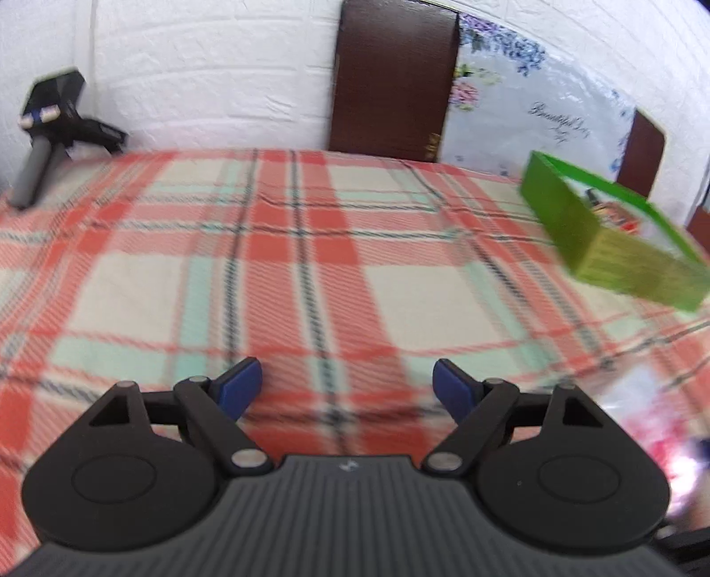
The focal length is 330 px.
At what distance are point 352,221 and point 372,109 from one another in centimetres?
23.9

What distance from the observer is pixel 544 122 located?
44.9 centimetres

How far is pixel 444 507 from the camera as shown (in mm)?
47

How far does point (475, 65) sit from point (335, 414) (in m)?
0.488

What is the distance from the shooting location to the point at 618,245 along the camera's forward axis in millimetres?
236

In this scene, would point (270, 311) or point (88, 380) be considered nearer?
point (88, 380)

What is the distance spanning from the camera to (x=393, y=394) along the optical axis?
0.517ft

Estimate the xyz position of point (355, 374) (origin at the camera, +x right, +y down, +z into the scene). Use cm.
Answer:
(0.5, 4.5, 16.5)

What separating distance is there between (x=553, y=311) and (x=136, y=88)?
0.567m

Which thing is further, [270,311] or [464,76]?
[464,76]

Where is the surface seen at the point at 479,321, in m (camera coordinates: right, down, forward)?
(0.087, 0.023, 0.205)

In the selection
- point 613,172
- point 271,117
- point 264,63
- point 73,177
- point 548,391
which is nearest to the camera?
point 548,391

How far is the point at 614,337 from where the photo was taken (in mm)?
209

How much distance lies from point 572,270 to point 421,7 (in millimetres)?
392

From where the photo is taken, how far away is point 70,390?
0.389ft

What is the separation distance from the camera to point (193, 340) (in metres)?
0.164

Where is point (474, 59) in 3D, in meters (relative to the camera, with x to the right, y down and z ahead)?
(0.186, -0.329, 0.374)

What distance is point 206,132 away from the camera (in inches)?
16.34

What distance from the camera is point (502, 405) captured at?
0.081 metres

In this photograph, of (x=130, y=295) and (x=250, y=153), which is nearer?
(x=130, y=295)

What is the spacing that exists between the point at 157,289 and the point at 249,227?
0.094m

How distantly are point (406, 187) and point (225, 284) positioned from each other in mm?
240

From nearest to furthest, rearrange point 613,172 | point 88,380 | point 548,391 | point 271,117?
point 88,380 < point 548,391 < point 271,117 < point 613,172
